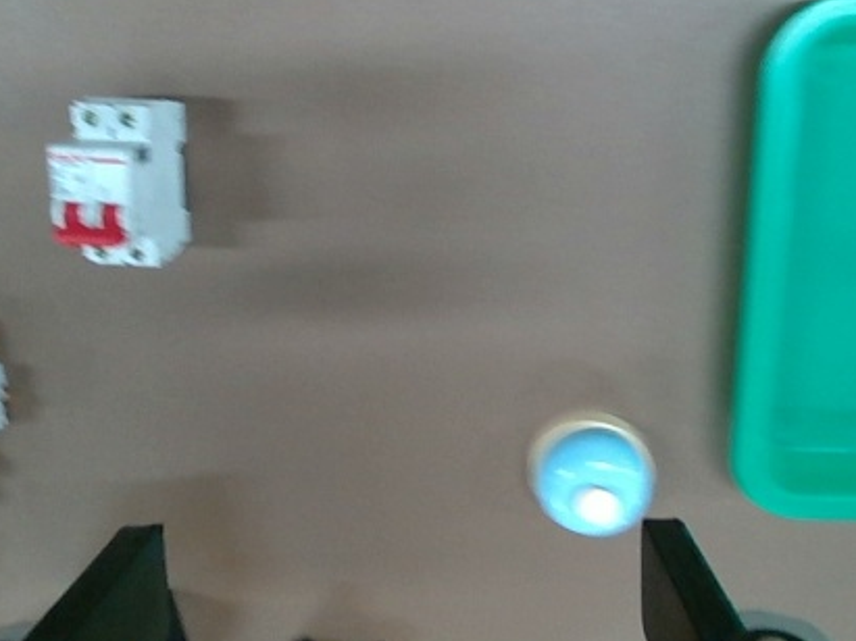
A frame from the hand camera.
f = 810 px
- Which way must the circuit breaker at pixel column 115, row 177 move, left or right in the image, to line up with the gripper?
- right
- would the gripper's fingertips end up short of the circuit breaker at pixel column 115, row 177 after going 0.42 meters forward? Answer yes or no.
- no
